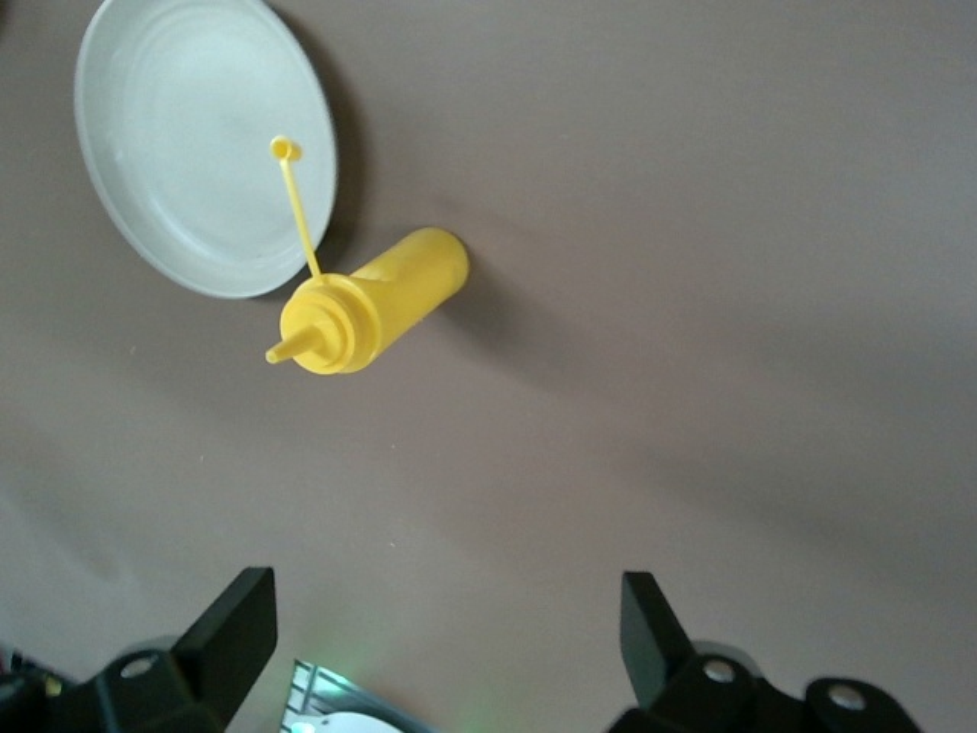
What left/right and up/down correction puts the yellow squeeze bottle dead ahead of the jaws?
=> left: 5.1 cm, up: 7.0 cm
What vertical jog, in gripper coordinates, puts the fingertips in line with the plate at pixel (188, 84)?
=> up: 22.4 cm
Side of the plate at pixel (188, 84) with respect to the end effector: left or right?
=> left
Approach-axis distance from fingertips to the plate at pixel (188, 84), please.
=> 26.1 cm
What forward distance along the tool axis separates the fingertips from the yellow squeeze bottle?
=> 9.0 cm
